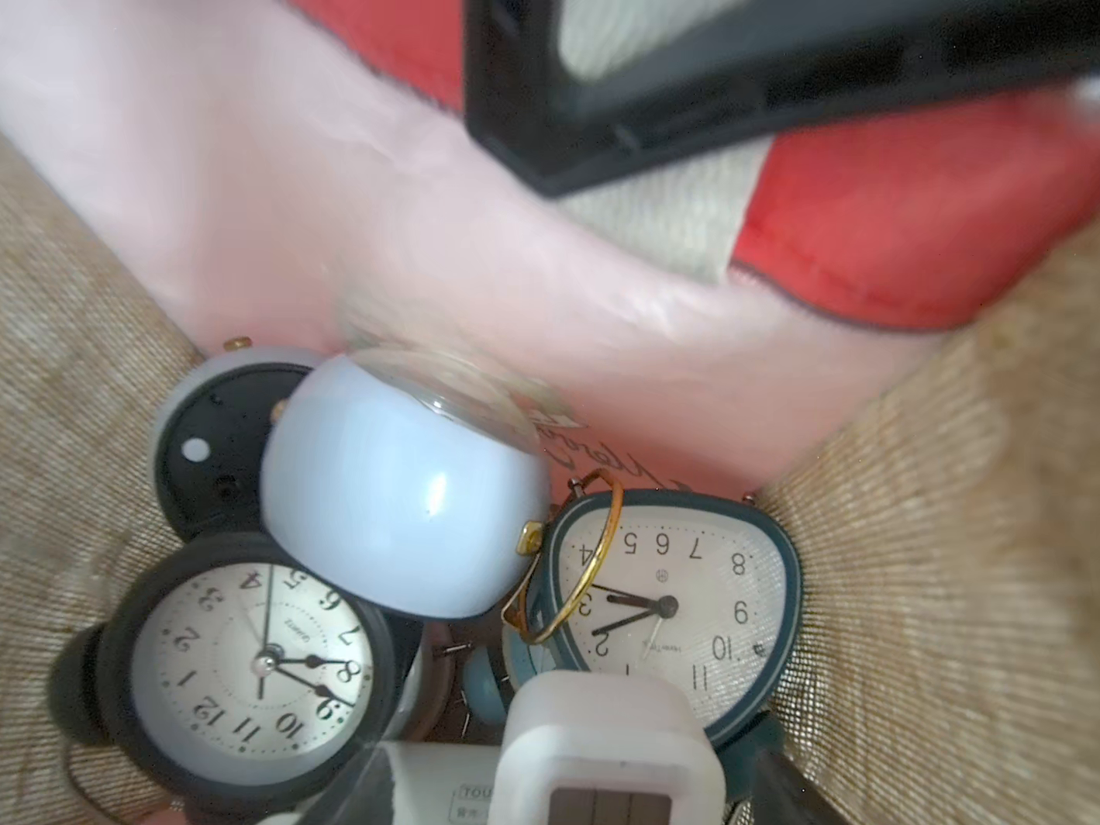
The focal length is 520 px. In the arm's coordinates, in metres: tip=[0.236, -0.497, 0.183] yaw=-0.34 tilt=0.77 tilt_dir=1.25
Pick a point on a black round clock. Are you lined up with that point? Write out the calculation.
Black round clock: at (252, 668)
Spot straight below the gripper: (587, 744)
Gap right in the image ≈ -0.104 m
Gap up in the image ≈ 0.013 m
Image right, in the arm's axes = (cos(yaw), sin(yaw)) = (cos(-0.34), sin(-0.34)) = (0.943, -0.333)
Image up, in the arm's axes = (-sin(yaw), cos(yaw)) = (0.333, 0.943)
Move = gap right × image right + gap up × image up = -0.104 × (0.943, -0.333) + 0.013 × (0.333, 0.943) = (-0.094, 0.047) m
New position = tip + move = (0.236, -0.497) + (-0.094, 0.047) = (0.142, -0.450) m
Distance to move = √((-0.094)² + 0.047²) = 0.105 m
Lined up (within 0.02 m)? 0.105 ≥ 0.02, so no
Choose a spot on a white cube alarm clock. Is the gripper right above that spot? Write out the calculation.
White cube alarm clock: at (599, 799)
Spot straight below the gripper: (587, 744)
Gap right in the image ≈ 0.003 m
Gap up in the image ≈ -0.011 m
Image right, in the arm's axes = (cos(yaw), sin(yaw)) = (cos(-0.34), sin(-0.34)) = (0.943, -0.333)
Image up, in the arm's axes = (-sin(yaw), cos(yaw)) = (0.333, 0.943)
Move = gap right × image right + gap up × image up = 0.003 × (0.943, -0.333) + (-0.011) × (0.333, 0.943) = (-0.001, -0.011) m
New position = tip + move = (0.236, -0.497) + (-0.001, -0.011) = (0.235, -0.508) m
Distance to move = √((-0.001)² + (-0.011)²) = 0.011 m
Lined up (within 0.02 m)? 0.011 < 0.02, so yes
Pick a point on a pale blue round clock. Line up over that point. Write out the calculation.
Pale blue round clock: at (397, 491)
Spot straight below the gripper: (587, 744)
Gap right in the image ≈ -0.051 m
Gap up in the image ≈ 0.056 m
Image right, in the arm's axes = (cos(yaw), sin(yaw)) = (cos(-0.34), sin(-0.34)) = (0.943, -0.333)
Image up, in the arm's axes = (-sin(yaw), cos(yaw)) = (0.333, 0.943)
Move = gap right × image right + gap up × image up = -0.051 × (0.943, -0.333) + 0.056 × (0.333, 0.943) = (-0.029, 0.070) m
New position = tip + move = (0.236, -0.497) + (-0.029, 0.070) = (0.207, -0.427) m
Distance to move = √((-0.029)² + 0.070²) = 0.076 m
Already lined up (within 0.02 m)? 0.076 ≥ 0.02, so no
